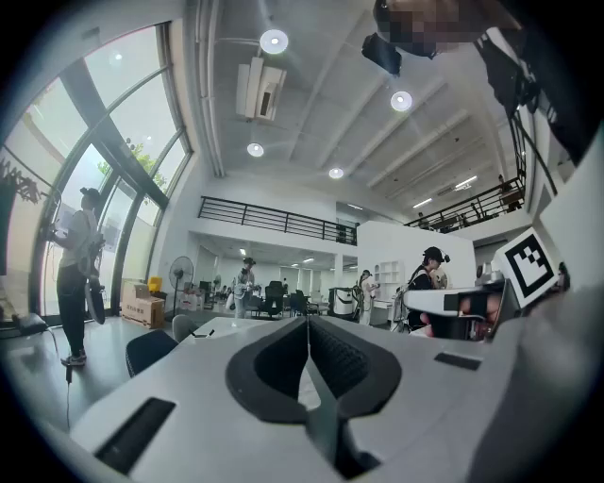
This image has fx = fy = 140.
nearer the camera, the surface at (325, 279) or the surface at (186, 208): the surface at (186, 208)
distance the surface at (401, 197) to the surface at (302, 123): 627 cm
distance between the surface at (186, 208) and the surface at (298, 111): 435 cm
distance from the surface at (202, 283) to the surface at (205, 184): 377 cm
farther from camera (the surface at (298, 111) vs the surface at (401, 197)): the surface at (401, 197)
the surface at (302, 123) observed depth: 372 cm
distance camera to the surface at (205, 184): 410 cm
